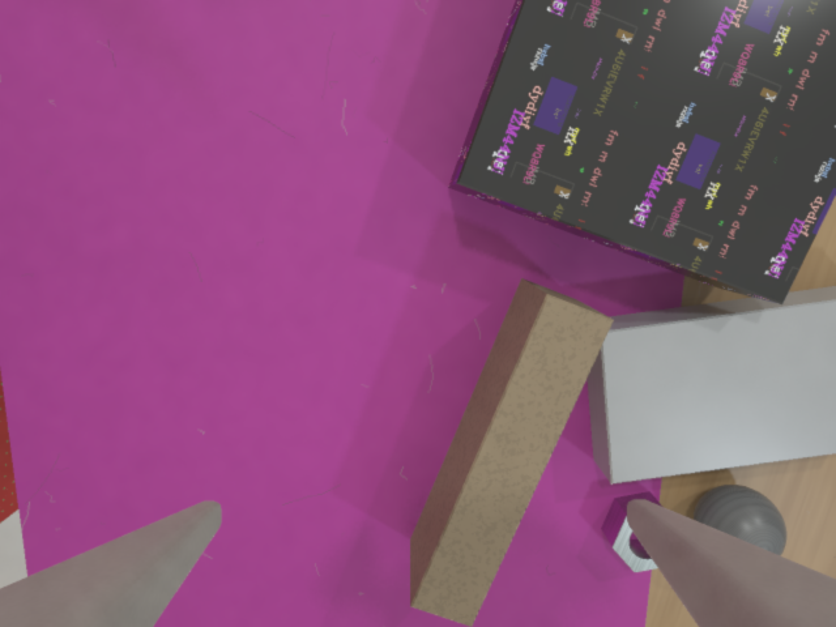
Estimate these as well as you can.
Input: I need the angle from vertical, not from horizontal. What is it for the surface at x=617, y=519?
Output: 1 deg.
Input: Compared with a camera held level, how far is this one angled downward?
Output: 79 deg.
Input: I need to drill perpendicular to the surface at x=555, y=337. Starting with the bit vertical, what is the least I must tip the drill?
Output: 0 deg.
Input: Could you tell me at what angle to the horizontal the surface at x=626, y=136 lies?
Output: 0 deg.
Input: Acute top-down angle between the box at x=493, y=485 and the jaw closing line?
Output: 68 deg.
